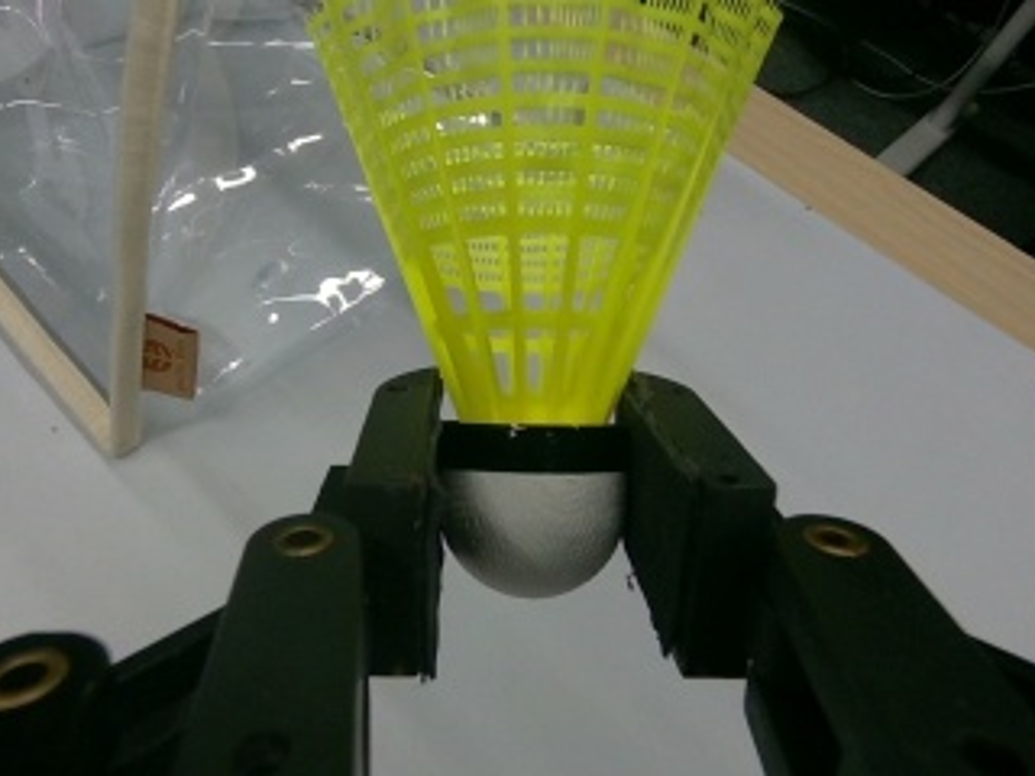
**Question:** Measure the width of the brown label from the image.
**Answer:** Approx. 0.017 m

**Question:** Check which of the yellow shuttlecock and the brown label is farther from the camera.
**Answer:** The brown label

